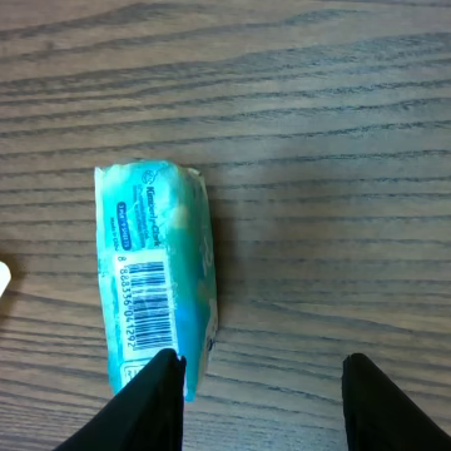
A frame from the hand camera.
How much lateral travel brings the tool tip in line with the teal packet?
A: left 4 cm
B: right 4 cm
A
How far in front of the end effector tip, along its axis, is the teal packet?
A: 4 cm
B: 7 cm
A
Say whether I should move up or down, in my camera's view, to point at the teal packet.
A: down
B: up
B
